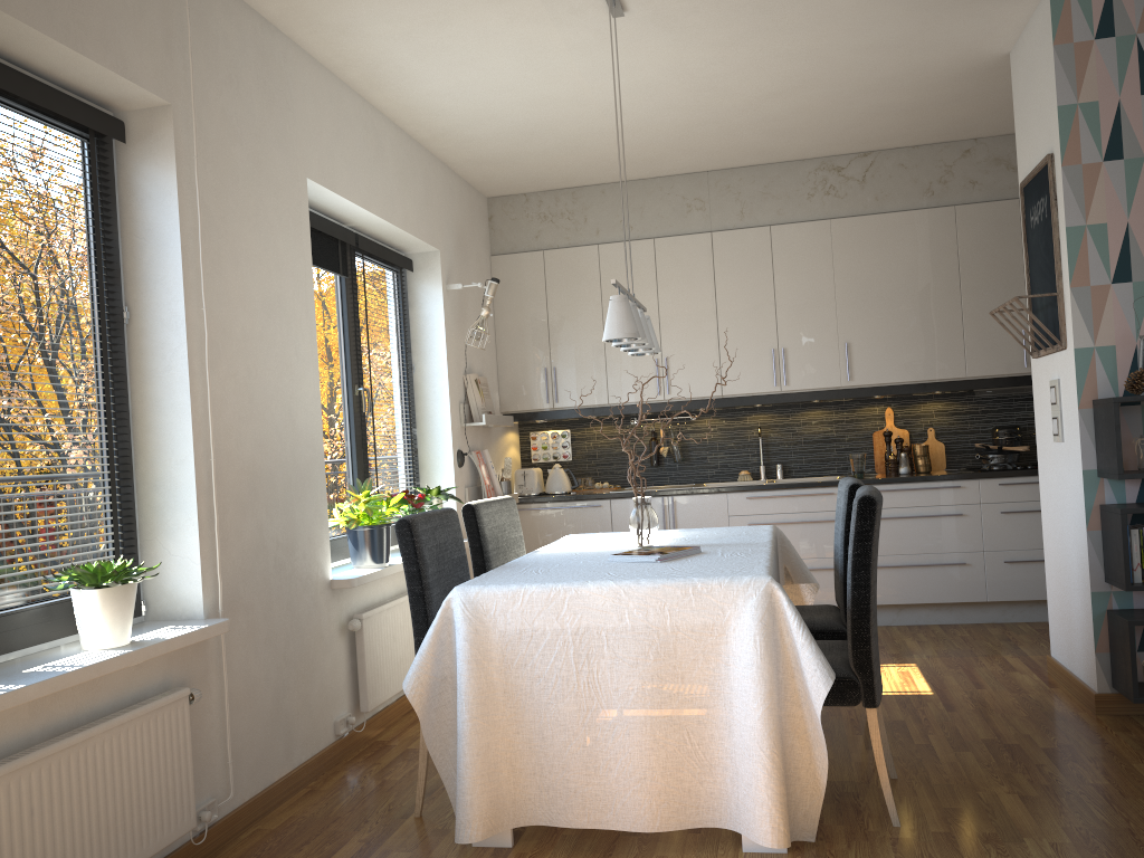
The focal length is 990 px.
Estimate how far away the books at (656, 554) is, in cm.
332.3
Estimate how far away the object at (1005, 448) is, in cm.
585.9
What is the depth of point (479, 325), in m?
5.40
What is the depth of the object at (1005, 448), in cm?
586.8
